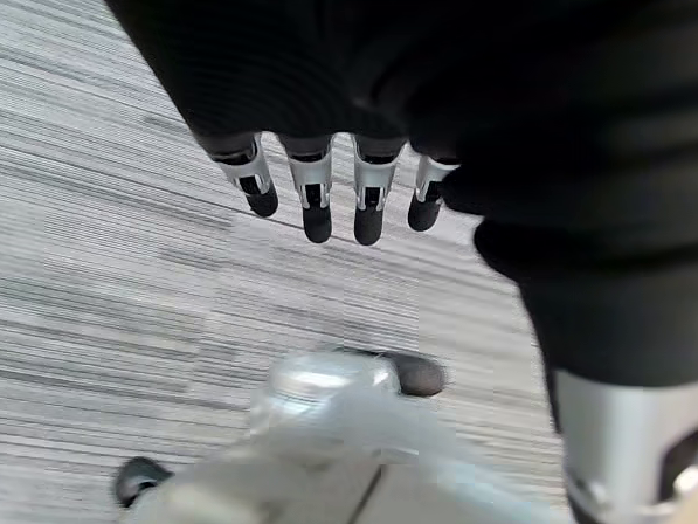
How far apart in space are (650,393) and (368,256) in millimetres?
475

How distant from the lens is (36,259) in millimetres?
466

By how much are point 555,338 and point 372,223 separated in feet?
0.451

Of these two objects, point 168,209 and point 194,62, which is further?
point 168,209

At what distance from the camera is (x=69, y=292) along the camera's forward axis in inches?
18.54

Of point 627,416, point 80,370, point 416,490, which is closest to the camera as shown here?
point 627,416

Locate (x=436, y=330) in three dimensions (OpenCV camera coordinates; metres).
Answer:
(0.132, 0.103, 0.545)

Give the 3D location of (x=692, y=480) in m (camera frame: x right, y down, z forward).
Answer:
(0.065, 0.042, 0.067)

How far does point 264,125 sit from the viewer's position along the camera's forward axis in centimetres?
9.0

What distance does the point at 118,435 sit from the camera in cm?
46.6

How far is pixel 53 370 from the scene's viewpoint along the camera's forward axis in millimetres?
457

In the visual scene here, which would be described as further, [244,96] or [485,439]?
[485,439]

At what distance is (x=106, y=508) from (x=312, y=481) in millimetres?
473

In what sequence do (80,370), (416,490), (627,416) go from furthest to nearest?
(80,370)
(416,490)
(627,416)

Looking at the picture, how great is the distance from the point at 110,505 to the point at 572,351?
0.599 metres

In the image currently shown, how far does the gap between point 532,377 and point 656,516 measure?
582mm

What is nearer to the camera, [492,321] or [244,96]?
[244,96]

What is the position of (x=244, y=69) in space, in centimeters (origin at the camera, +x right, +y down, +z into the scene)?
(-2.0, -3.6, 7.2)

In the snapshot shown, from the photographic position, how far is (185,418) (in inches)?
19.09

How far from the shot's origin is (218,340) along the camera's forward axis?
1.629 ft

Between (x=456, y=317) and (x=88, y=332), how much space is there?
0.508 meters

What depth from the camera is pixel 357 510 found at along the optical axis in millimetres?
138

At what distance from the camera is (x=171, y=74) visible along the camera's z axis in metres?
0.078
